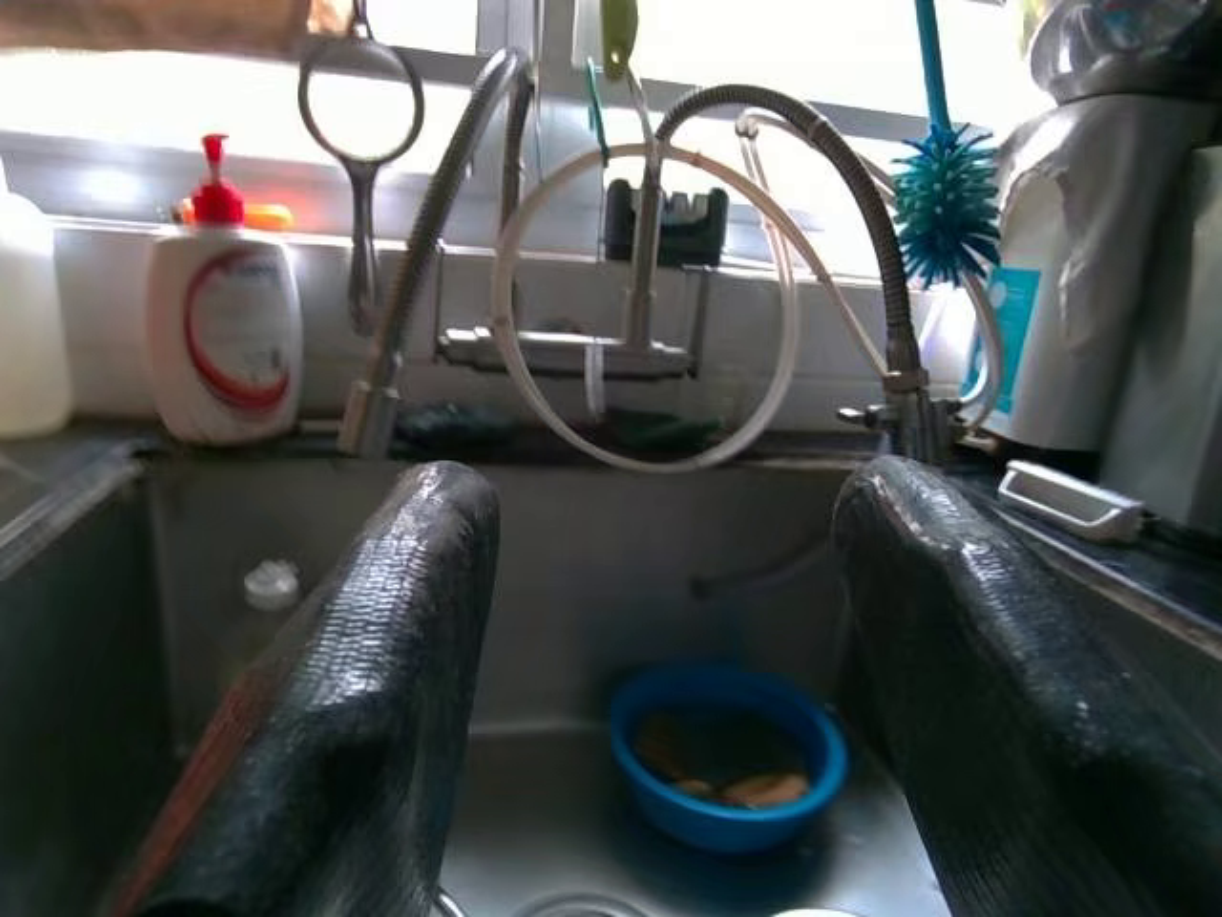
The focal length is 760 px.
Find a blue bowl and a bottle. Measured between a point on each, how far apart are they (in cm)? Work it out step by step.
Blue bowl: pixel (711, 826), depth ~ 45.8 cm
Bottle: pixel (222, 319), depth ~ 46.0 cm
Difference across the image ~ 43.0 cm
Depth difference = 46.0 - 45.8 = 0.2 cm
Straight-line distance = sqrt(difference across the image**2 + depth difference**2) = sqrt(43.0**2 + 0.2**2) = 43.0 cm
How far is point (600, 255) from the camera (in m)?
0.566
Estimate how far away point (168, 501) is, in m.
0.472
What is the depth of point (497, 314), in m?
0.496
